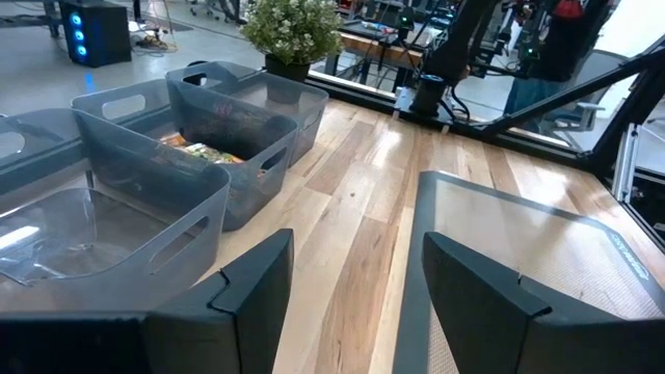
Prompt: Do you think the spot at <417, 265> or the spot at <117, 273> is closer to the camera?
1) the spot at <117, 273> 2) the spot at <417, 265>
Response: 1

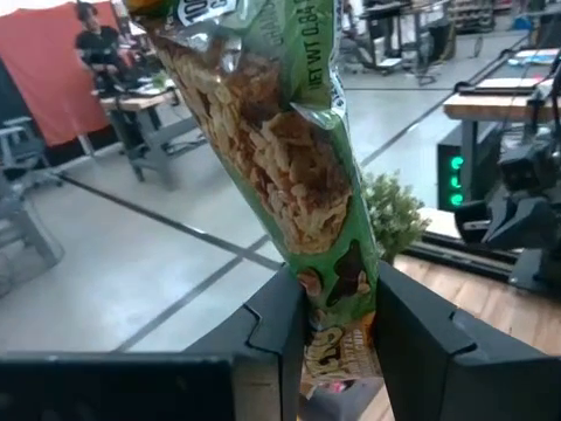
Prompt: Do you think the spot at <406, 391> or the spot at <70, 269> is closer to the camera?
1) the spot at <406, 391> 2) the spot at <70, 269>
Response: 1

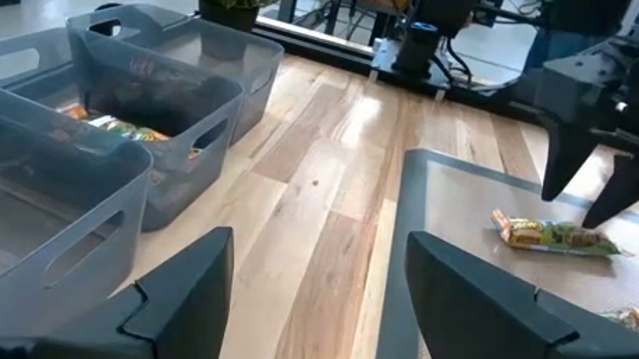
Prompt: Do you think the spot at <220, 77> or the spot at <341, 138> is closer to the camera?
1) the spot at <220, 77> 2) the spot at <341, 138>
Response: 1

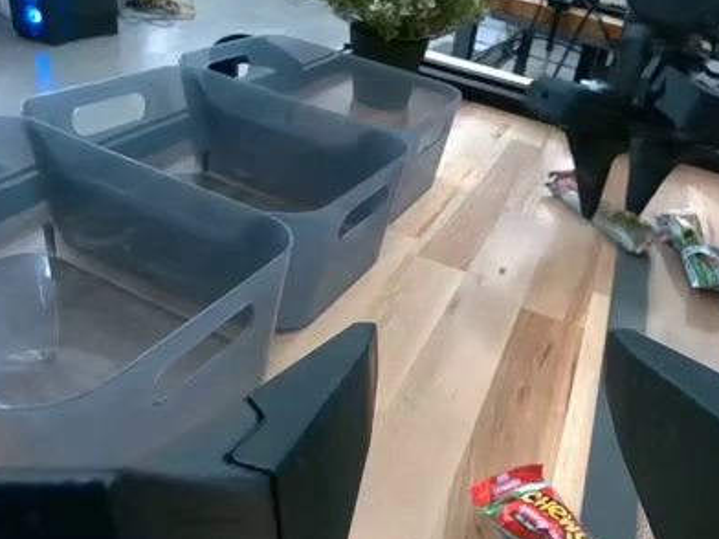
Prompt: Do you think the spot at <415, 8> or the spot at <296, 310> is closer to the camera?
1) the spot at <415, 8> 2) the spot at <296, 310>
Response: 2

